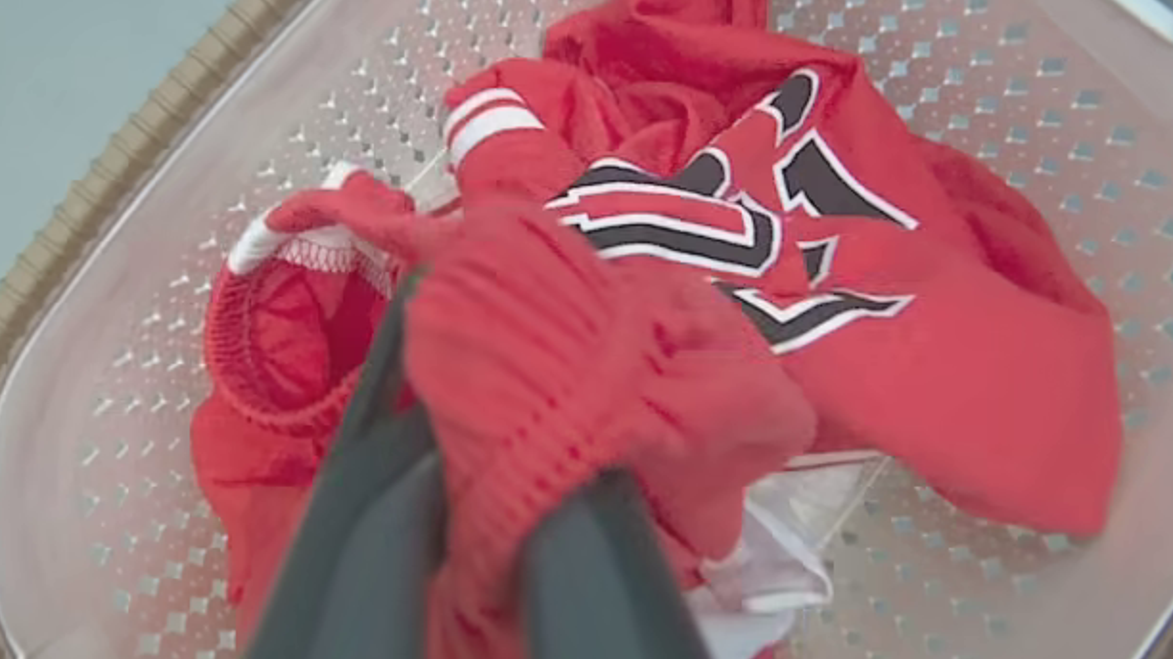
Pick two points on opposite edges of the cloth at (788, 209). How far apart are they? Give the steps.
True span ~ 19.4 cm
Edges: (545, 44), (1121, 434)
Span in pixels = sqrt((1121 - 545)**2 + (434 - 44)**2) = 696 px
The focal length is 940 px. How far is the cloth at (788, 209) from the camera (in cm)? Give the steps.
Distance from the camera = focal length * true span / span in pixels = 940 * 19.4 / 696 = 26.2 cm
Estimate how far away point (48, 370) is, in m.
0.219
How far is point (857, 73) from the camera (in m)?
0.276
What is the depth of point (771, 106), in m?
0.268
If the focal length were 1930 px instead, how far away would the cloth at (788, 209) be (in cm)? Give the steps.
Distance from the camera = focal length * true span / span in pixels = 1930 * 19.4 / 696 = 53.8 cm
